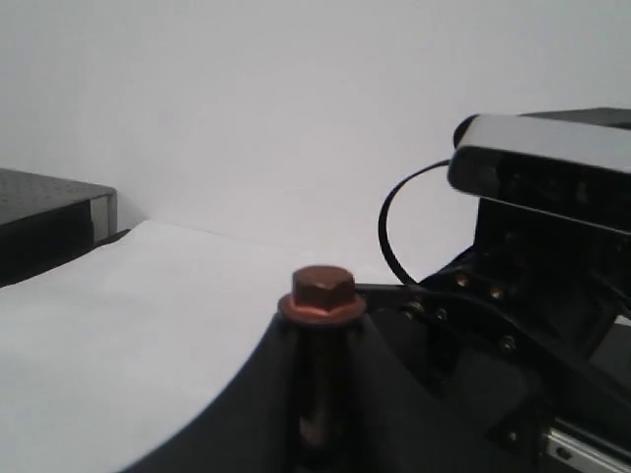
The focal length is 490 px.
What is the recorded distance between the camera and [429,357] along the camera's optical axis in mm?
165

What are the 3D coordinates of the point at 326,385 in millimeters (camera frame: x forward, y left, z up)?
(105, -2, -36)

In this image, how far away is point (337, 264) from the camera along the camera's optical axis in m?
0.735

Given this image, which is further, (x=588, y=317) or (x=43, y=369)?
(x=43, y=369)

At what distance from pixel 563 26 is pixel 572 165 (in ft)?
1.785

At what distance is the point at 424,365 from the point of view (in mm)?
161

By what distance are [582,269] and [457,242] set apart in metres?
0.517

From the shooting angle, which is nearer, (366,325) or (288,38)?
(366,325)

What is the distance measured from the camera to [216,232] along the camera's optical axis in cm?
77.1

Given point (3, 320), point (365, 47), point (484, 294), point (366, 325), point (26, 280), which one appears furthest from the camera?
point (365, 47)

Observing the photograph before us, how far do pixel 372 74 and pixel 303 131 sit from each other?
0.407 feet

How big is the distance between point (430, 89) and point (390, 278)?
0.266 metres

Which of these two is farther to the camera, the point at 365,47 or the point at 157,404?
the point at 365,47

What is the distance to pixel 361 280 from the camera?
2.206ft

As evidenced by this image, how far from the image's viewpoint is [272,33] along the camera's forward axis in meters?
0.676

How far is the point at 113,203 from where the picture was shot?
0.793 m

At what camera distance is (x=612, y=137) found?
156mm

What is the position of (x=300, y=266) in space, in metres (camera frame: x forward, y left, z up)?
(0.698, 0.023, -0.073)

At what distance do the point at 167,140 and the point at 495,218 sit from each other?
642mm

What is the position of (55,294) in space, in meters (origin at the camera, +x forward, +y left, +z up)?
(0.536, 0.284, -0.086)

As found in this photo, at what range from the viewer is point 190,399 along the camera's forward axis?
0.396 meters

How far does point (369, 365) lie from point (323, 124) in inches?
24.47

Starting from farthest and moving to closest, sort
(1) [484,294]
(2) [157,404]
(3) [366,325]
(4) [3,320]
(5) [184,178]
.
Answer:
(5) [184,178], (4) [3,320], (2) [157,404], (1) [484,294], (3) [366,325]
